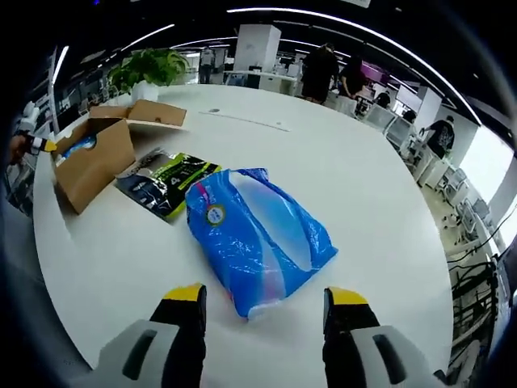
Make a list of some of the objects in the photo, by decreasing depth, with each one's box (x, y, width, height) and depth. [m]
1. white desk: [225, 70, 72, 25]; 2.540 m
2. office chair: [334, 95, 23, 23]; 2.023 m
3. office chair: [385, 117, 27, 34]; 1.842 m
4. office chair: [363, 104, 34, 29]; 1.680 m
5. black and green packet: [116, 149, 105, 72]; 0.215 m
6. blue plastic package: [186, 168, 152, 150]; 0.122 m

